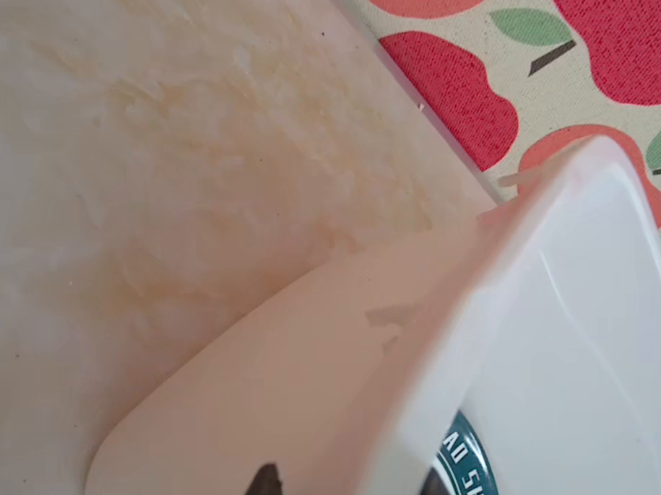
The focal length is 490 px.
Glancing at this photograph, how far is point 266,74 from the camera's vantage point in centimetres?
31.2

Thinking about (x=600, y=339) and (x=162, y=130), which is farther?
(x=162, y=130)

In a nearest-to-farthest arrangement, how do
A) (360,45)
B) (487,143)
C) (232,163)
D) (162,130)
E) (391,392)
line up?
(391,392)
(162,130)
(232,163)
(360,45)
(487,143)

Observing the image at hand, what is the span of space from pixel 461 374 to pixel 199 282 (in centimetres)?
19.4

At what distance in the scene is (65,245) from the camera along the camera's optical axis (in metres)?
0.218

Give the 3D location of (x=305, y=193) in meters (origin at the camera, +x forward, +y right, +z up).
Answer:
(0.320, -0.016, 0.035)

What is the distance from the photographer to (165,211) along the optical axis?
0.252m

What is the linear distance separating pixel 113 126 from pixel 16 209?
5.7 centimetres

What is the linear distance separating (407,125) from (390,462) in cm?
36.0

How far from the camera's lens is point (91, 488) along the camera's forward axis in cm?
20.4

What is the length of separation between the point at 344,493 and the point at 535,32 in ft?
1.343

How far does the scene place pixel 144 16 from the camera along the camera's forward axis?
0.260 m

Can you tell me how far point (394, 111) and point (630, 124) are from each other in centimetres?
22.7

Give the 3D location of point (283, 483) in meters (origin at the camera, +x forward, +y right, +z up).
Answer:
(0.088, -0.008, -0.038)

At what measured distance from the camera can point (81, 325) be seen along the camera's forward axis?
21.8 centimetres

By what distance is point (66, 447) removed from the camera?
0.208 m

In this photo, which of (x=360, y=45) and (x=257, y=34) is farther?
(x=360, y=45)

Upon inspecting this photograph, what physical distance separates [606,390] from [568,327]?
0.038 metres

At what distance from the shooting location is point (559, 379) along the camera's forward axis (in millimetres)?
223

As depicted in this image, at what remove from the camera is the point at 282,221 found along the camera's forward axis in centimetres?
30.4

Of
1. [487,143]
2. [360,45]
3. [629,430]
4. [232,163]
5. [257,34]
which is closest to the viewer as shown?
[629,430]

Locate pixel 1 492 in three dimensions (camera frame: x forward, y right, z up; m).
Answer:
(0.192, -0.122, -0.085)
